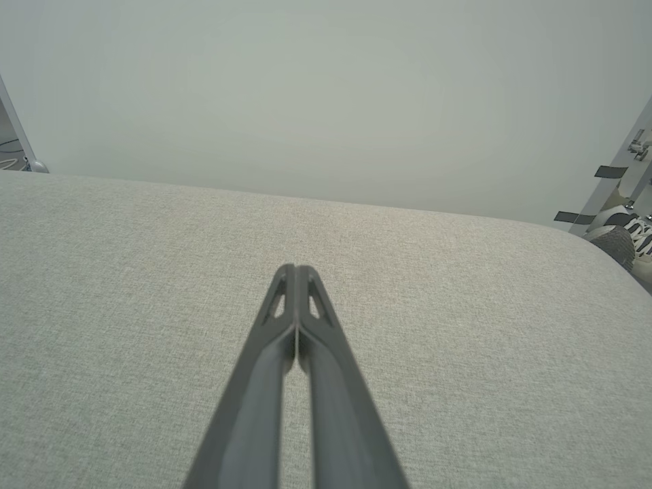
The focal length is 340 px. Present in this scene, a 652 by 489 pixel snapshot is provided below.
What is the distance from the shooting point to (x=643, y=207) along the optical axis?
4.601ft

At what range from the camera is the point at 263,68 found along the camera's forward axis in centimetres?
55.0

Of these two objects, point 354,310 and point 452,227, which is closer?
point 354,310

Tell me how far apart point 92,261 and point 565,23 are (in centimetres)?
66.4

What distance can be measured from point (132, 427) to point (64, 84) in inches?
28.46

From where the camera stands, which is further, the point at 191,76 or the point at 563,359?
the point at 191,76

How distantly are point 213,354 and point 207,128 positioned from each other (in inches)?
20.28

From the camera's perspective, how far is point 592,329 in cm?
32.0

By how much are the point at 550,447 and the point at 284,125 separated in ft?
1.84

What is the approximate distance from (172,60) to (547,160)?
0.67 meters

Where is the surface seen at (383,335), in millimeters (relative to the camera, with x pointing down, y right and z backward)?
(73, 45, -275)

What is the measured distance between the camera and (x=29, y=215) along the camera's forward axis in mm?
346

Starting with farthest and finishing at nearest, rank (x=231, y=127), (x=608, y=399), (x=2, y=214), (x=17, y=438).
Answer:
(x=231, y=127)
(x=2, y=214)
(x=608, y=399)
(x=17, y=438)

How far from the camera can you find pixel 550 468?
0.22m

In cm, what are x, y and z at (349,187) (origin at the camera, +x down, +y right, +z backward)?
(-11.2, 4.5, -66.7)

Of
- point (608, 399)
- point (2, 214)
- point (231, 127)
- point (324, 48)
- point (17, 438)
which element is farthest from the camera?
point (231, 127)

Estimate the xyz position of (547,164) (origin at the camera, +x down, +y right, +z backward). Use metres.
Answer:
(-0.136, 0.370, -0.601)

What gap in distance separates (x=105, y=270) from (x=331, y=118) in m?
0.44

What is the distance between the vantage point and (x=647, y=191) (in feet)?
5.06

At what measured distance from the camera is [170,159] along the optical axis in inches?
26.63

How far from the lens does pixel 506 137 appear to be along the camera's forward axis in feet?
1.90

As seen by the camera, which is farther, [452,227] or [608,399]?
[452,227]

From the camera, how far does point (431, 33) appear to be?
0.50 meters
